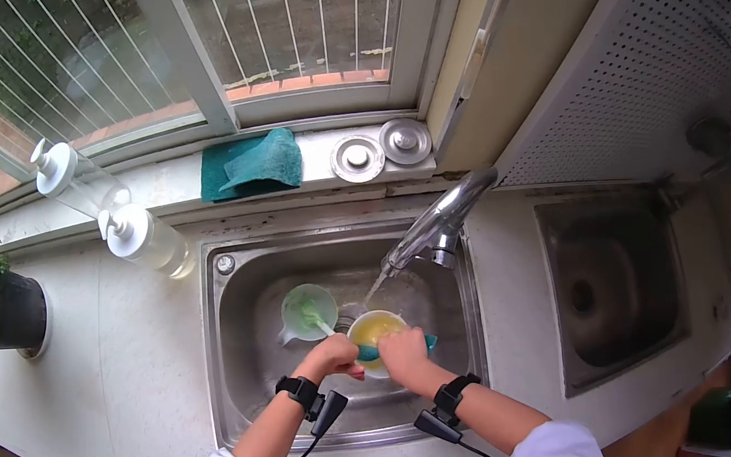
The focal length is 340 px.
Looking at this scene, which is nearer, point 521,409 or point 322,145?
point 521,409

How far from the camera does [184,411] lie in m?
0.487

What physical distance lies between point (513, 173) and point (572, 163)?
0.123 m

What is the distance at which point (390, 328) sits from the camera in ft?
1.903

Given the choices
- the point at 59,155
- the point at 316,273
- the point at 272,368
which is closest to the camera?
the point at 59,155

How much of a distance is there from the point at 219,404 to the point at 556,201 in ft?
2.545

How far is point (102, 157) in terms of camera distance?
461mm

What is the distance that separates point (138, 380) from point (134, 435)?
0.127 m

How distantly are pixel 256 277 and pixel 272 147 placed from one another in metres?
0.393

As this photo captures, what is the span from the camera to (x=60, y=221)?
489 mm

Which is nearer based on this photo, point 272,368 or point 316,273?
point 272,368

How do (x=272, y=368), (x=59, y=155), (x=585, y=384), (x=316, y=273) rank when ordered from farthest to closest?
1. (x=316, y=273)
2. (x=272, y=368)
3. (x=585, y=384)
4. (x=59, y=155)

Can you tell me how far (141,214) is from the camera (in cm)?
42.3

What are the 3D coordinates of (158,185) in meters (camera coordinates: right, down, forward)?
(-0.368, -0.082, 0.518)

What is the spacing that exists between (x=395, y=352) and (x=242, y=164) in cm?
37.3

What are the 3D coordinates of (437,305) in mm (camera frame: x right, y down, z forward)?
(158, 165, 704)

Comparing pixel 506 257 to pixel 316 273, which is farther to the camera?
pixel 316 273

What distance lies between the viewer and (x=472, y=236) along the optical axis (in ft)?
1.984

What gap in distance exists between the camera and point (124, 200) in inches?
20.59

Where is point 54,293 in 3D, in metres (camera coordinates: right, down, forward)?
(-0.745, 0.146, 0.537)

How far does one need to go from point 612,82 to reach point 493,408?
0.424 meters

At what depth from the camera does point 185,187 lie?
512 millimetres

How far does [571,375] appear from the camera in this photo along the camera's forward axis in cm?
51.7
